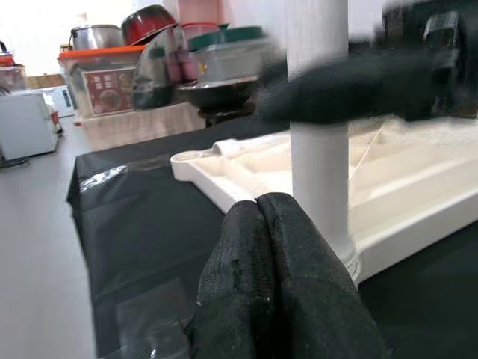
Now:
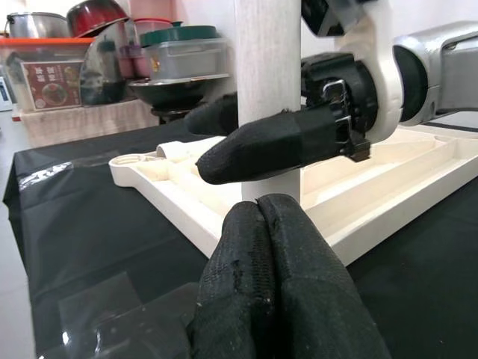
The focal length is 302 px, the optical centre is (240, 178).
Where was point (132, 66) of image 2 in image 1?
[180, 70]
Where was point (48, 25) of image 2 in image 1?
[105, 36]
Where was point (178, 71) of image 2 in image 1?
[224, 73]
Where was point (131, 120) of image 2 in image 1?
[179, 123]
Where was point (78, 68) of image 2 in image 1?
[131, 74]
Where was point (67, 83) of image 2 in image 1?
[121, 89]
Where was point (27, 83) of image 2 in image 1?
[87, 91]
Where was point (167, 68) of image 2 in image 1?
[214, 70]
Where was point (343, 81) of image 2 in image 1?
moved
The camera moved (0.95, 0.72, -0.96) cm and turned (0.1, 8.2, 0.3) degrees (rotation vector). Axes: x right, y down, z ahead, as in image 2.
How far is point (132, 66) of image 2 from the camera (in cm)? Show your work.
In image 1: (180, 70)
Lens distortion: small
With the camera's turn undone = (180, 70) rotated by (-0.1, -8.2, -0.3) degrees = (133, 67)
Disparity in x = 133 − 132 = 1 px, too small to triangulate
Estimated depth ≈ 127.5 cm
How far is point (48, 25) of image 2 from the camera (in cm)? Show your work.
In image 1: (105, 36)
Lens distortion: small
With the camera's turn undone = (105, 36) rotated by (-0.1, -8.2, -0.3) degrees = (49, 26)
Disparity in x = 49 − 48 = 1 px, too small to triangulate
Estimated depth ≈ 119.4 cm
